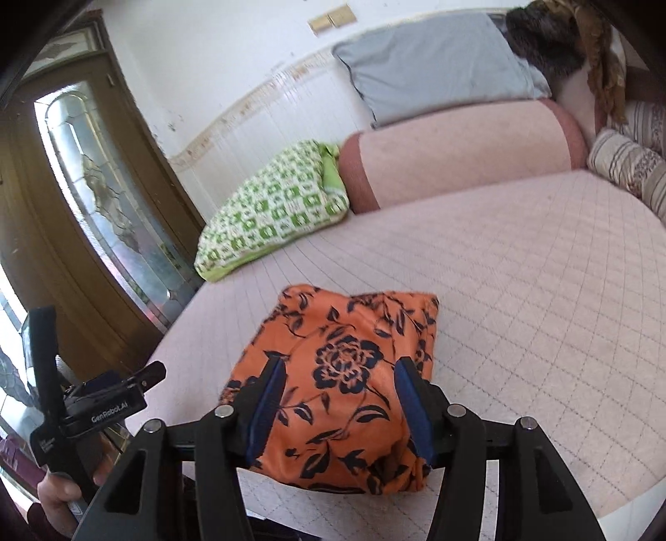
(1) Give a pixel on a folded cloth, and its distance along the optical axis in cm.
Solution: (x=345, y=374), 24.4 cm
(2) What's the depth of the spot at pixel (x=518, y=331) in this frame?
Solution: It's about 24.0 cm away.
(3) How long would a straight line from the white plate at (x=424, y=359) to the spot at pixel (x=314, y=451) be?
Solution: No white plate in view, so I can't say.
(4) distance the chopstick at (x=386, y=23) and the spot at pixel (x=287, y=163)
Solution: I can't see the chopstick here.
